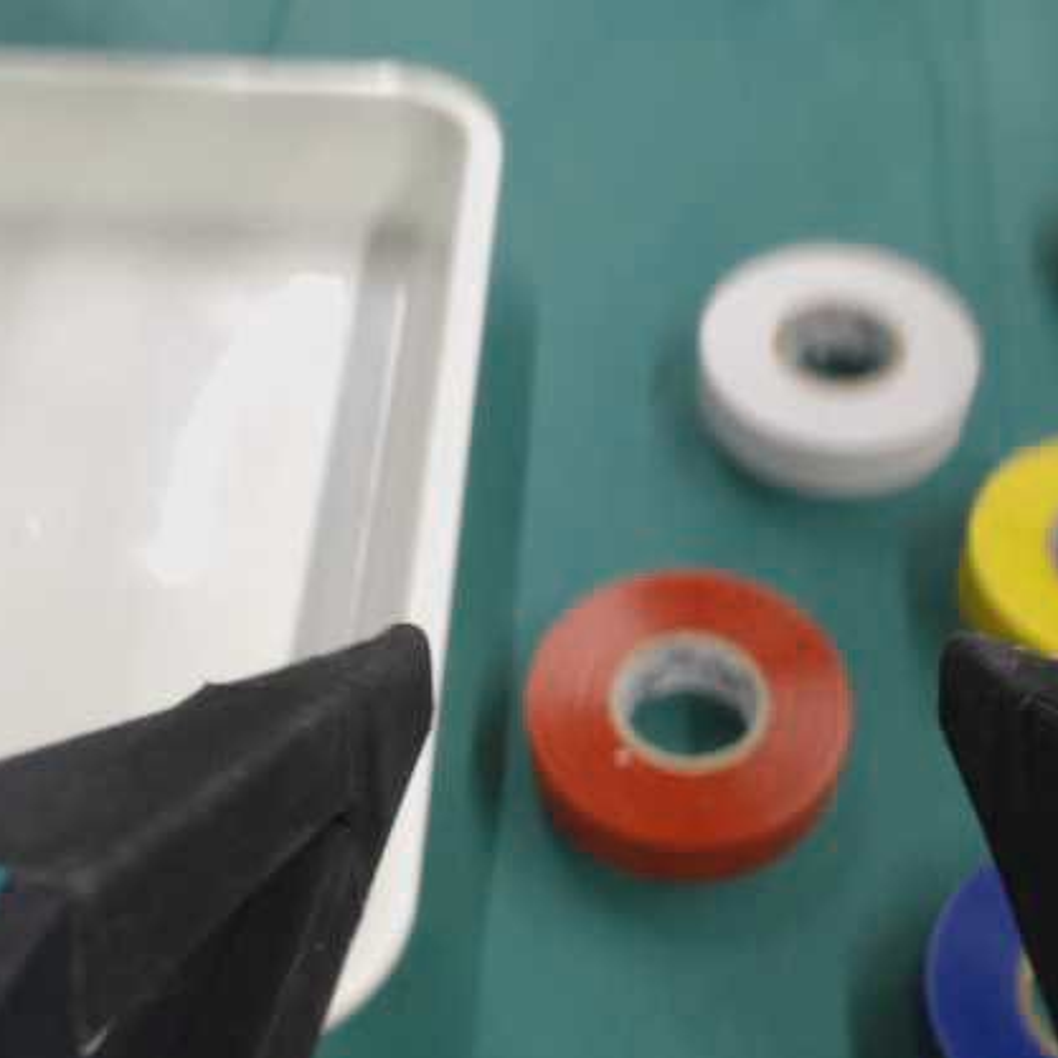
[request] Could a parallel gripper set to 3 centimeters close around the white roll? Answer yes or no.
[reply] No.
[request] Give me the range from the camera to the white roll.
[reply] Around 45.7 centimeters.
